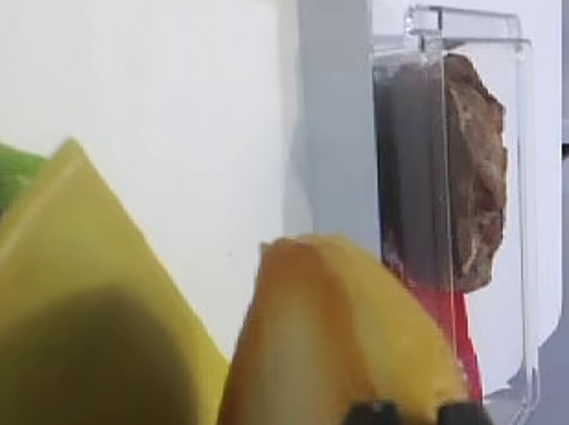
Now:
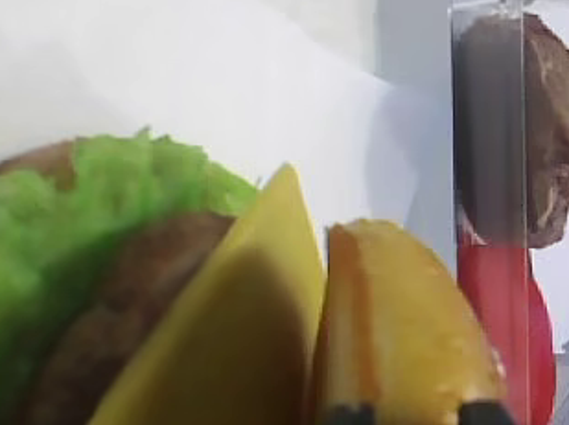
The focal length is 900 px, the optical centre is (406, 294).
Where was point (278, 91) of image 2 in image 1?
[186, 147]
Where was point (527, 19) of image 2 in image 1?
[451, 65]
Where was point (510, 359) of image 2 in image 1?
hidden
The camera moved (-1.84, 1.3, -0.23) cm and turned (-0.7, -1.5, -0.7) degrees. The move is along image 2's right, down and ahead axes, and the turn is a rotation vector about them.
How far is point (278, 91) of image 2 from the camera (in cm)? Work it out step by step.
Match in image 1: (186, 147)
Lens distortion: small
With the camera's turn undone = (186, 147) rotated by (0.7, 1.5, 0.7) degrees = (212, 134)
Parallax in x = 212 - 278 = -66 px
Pixels from centre = 212 - 406 = -194 px
Depth = (focal length * move right - pixels from centre * move ahead) / parallax = (900 * (-1.84) - (-194) * (-0.23)) / (-66) = (-1656 - 44.62) / (-66) = -1700.62 / (-66) = 25.8 cm
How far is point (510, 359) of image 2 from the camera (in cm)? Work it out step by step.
Match in image 1: hidden, so can't triangulate
Depth by eye: about 34.8 cm
